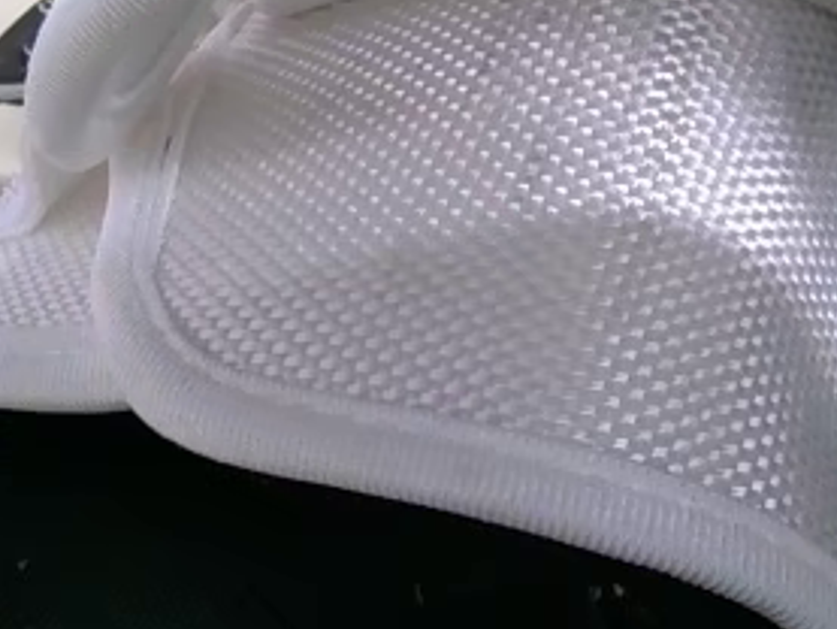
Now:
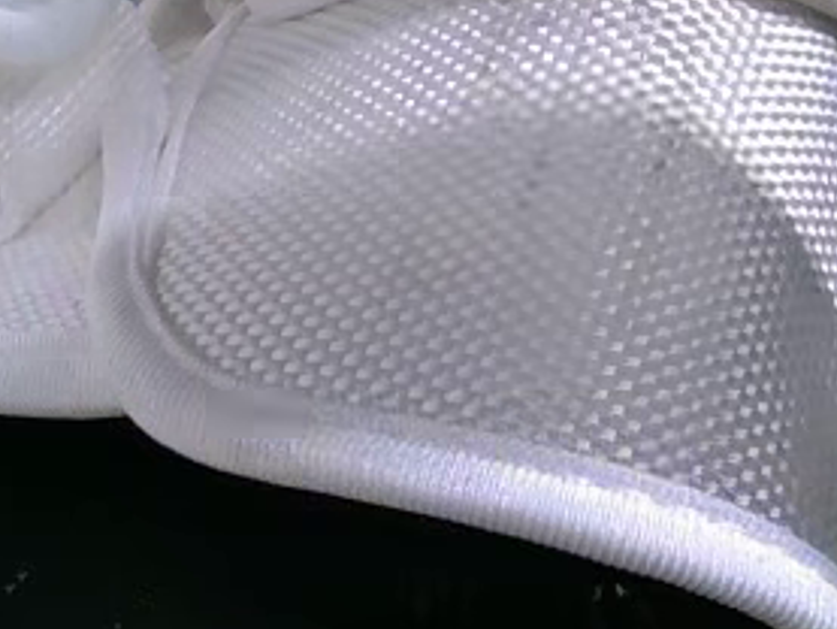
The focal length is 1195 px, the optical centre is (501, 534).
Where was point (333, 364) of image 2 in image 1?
[333, 357]
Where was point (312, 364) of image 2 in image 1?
[313, 357]
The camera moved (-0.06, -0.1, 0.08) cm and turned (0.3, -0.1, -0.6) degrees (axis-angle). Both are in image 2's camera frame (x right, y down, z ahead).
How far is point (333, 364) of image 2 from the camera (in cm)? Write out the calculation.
In image 1: (333, 357)
Lens distortion: small
Corrected for the turn = (333, 357) rotated by (-0.3, 0.1, 0.6) degrees = (337, 362)
Parallax in x = 337 - 333 = 4 px, too small to triangulate
Estimated depth ~ 8.4 cm
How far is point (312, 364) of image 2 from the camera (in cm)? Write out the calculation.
In image 1: (313, 357)
Lens distortion: small
Corrected for the turn = (313, 357) rotated by (-0.3, 0.1, 0.6) degrees = (317, 361)
Parallax in x = 317 - 312 = 5 px, too small to triangulate
Estimated depth ~ 8.5 cm
